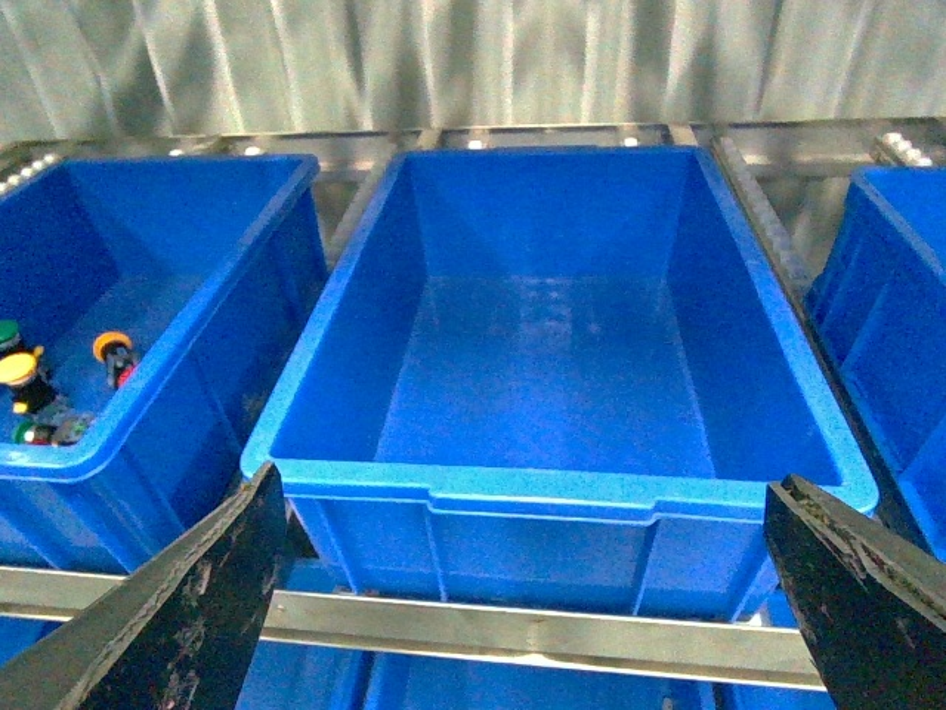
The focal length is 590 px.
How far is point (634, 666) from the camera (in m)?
0.393
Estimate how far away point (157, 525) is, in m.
0.413
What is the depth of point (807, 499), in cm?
8.8
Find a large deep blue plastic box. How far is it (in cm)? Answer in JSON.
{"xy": [550, 385], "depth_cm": 62.1}
